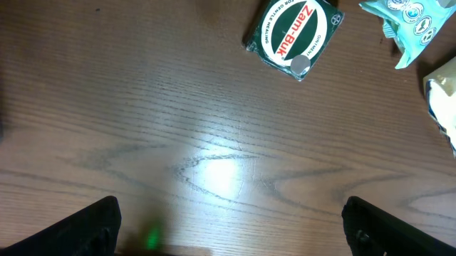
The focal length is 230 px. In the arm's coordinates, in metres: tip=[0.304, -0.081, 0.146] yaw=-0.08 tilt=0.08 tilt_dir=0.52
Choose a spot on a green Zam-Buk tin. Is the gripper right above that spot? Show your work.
Green Zam-Buk tin: at (298, 23)
Spot straight below the gripper: (219, 99)
Gap right in the picture ~ 0.063 m
Gap up in the picture ~ 0.073 m
Picture right, in the arm's axes = (cos(yaw), sin(yaw)) = (cos(-0.08), sin(-0.08)) = (0.997, -0.080)
Picture up, in the arm's axes = (-sin(yaw), cos(yaw)) = (0.080, 0.997)
Move = gap right * picture right + gap up * picture up = 0.063 * (0.997, -0.080) + 0.073 * (0.080, 0.997) = (0.069, 0.068) m
New position = tip + move = (0.304, -0.081) + (0.069, 0.068) = (0.373, -0.013) m
Distance to move = sqrt(0.069**2 + 0.068**2) = 0.097 m
Lined up (within 0.02 m)? 0.097 >= 0.02, so no
